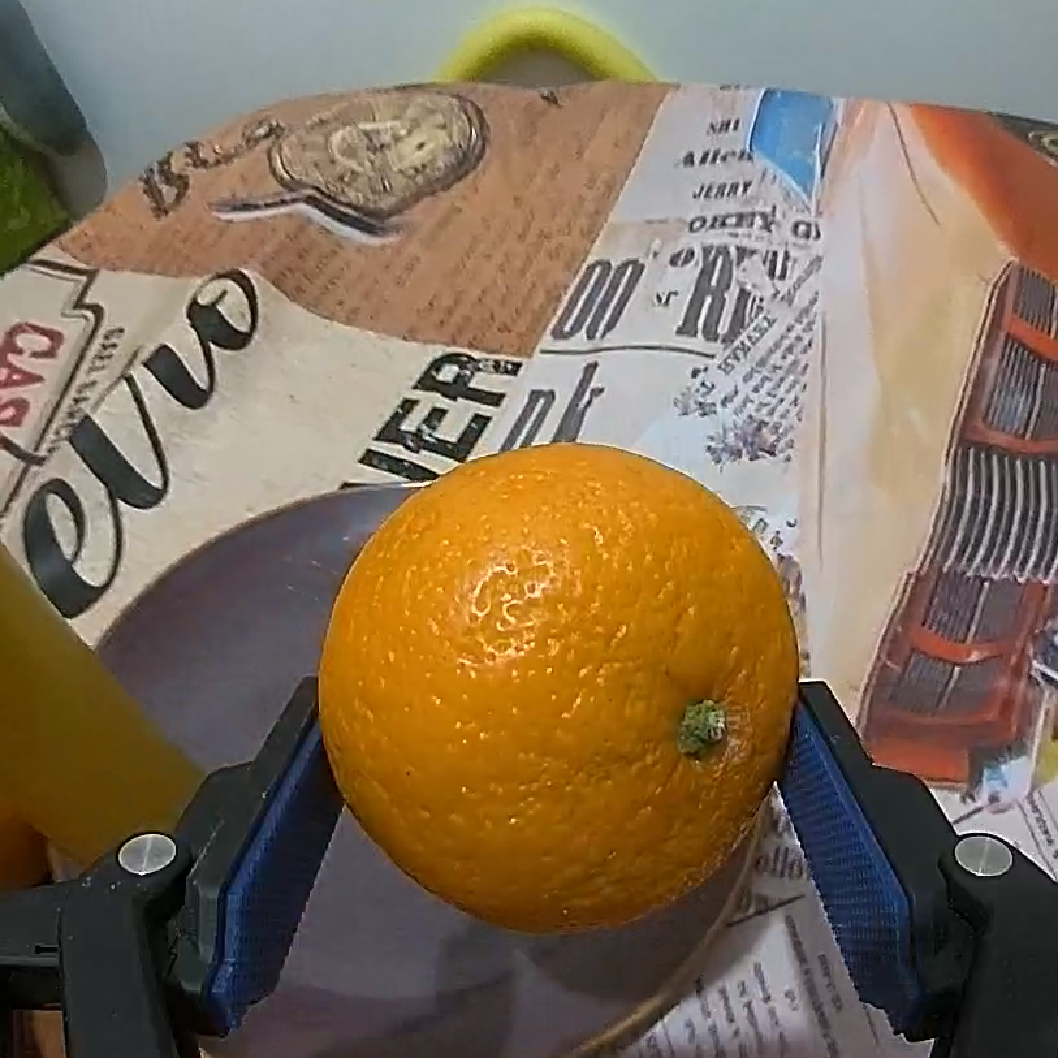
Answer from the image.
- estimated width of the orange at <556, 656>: 5.8 cm
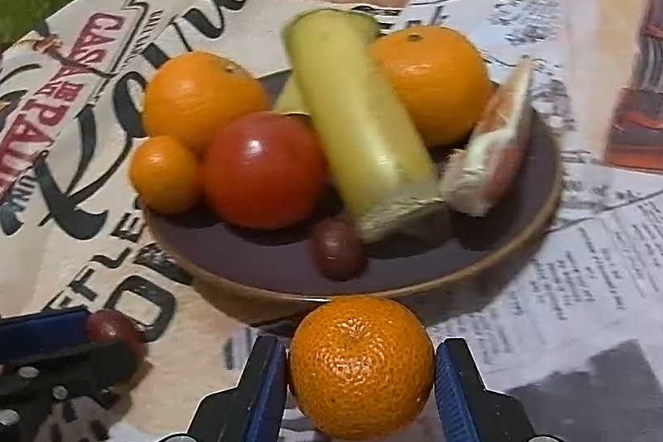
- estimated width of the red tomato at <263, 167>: 4.9 cm
